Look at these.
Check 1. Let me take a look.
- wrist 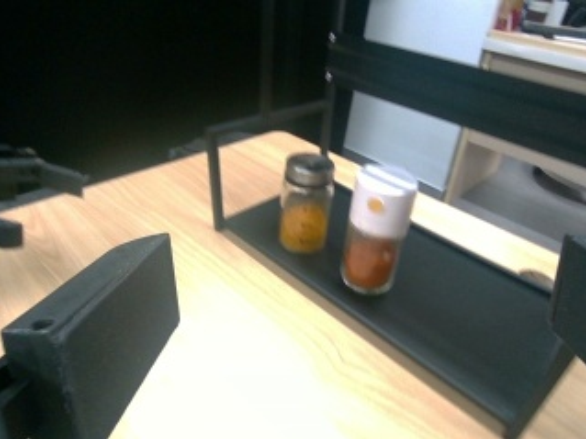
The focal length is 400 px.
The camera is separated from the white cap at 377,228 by 13.8 in.
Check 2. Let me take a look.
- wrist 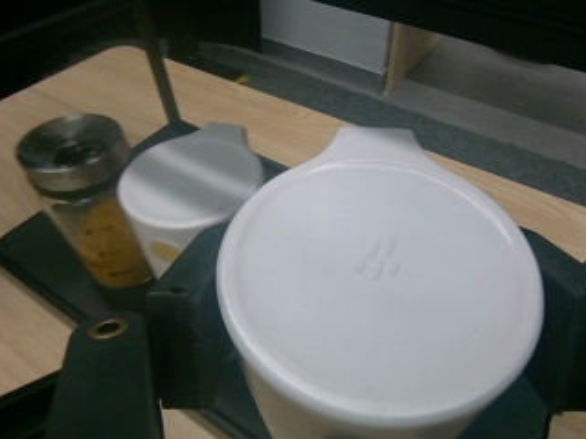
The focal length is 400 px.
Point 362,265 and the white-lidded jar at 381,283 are 0.2 in apart.
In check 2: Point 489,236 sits 3.1 in from the camera.
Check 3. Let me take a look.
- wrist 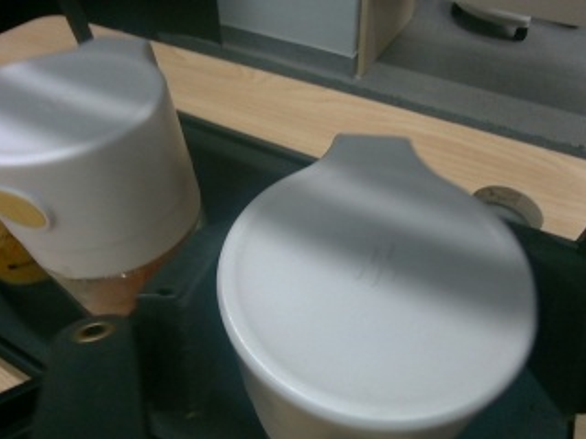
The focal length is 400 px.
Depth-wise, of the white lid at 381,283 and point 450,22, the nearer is the white lid at 381,283.
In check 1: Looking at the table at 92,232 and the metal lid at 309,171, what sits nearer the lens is the metal lid.
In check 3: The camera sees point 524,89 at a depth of 59.6 in.
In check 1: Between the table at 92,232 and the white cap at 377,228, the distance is 15.0 in.
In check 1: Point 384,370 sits 14.2 in from the camera.
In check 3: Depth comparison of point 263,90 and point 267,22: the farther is point 267,22.
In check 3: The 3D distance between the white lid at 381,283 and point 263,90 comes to 15.1 in.
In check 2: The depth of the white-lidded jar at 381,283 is 2.9 in.
